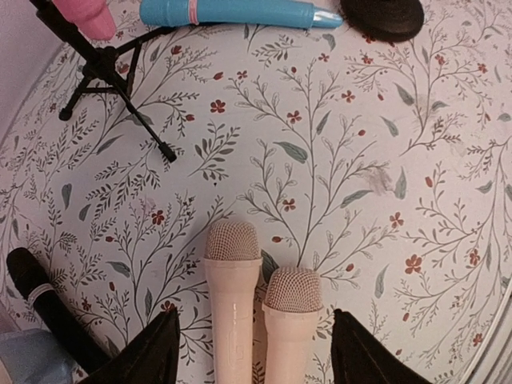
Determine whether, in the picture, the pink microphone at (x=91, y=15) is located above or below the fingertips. In the picture, the pink microphone at (x=91, y=15) is above the fingertips.
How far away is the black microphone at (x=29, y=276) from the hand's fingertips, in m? Roughly 0.291 m.
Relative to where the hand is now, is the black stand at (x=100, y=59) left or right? For the black stand at (x=100, y=59), it's left.
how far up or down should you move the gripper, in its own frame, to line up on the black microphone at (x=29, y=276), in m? Shift 0.100 m down.
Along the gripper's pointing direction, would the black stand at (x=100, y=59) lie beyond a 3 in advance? yes
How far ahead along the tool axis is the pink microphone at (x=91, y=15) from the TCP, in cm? The pink microphone at (x=91, y=15): 9.6 cm.
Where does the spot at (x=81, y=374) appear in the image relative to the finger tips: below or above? In the image, the spot at (x=81, y=374) is below the finger tips.
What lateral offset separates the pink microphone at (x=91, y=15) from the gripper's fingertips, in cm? 10.1 cm to the left or so.
